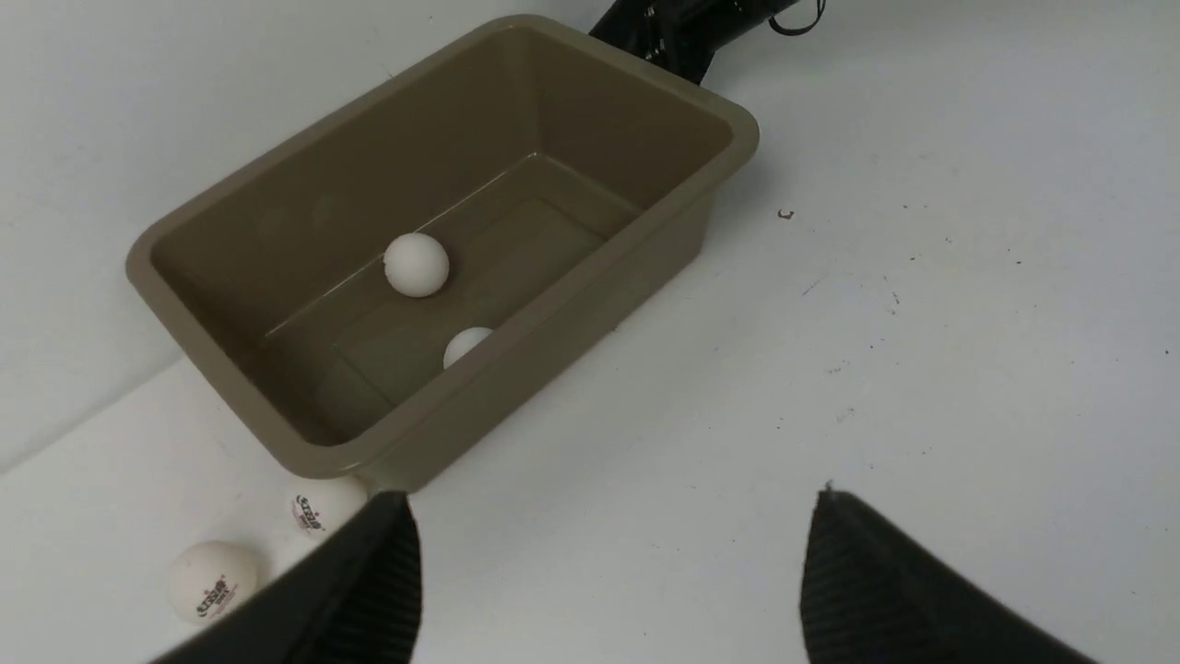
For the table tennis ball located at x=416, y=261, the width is 4.0 cm.
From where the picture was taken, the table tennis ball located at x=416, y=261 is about 51.7 cm away.
